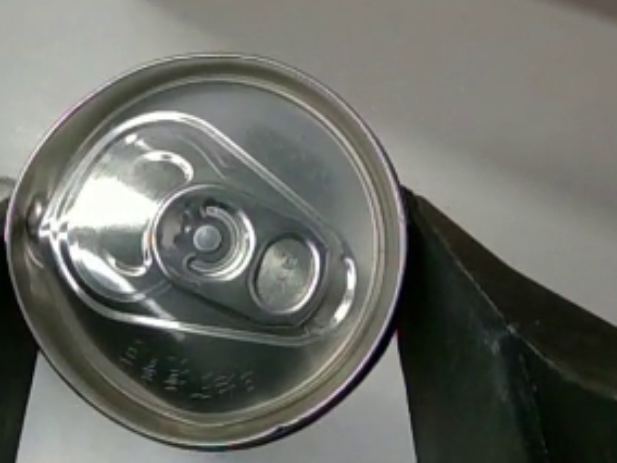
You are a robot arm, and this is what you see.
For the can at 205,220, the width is 5.3 cm.
